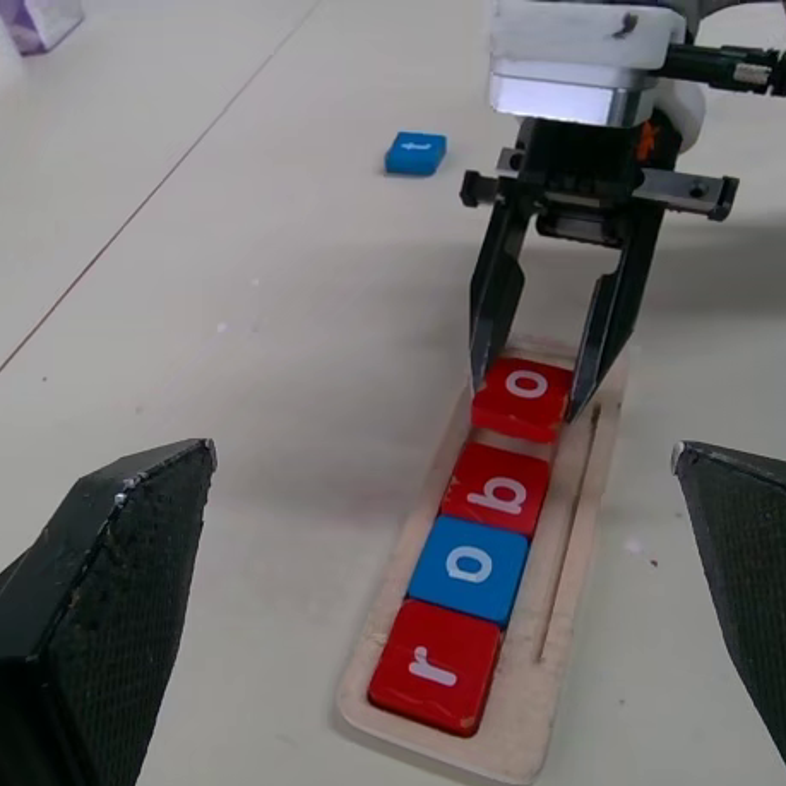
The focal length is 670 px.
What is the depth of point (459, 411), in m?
0.26
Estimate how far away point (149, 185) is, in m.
0.40
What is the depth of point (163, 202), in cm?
38.5
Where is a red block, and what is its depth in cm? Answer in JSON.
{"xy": [439, 658], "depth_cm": 19.2}
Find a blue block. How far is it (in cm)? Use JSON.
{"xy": [470, 572], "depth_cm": 20.8}
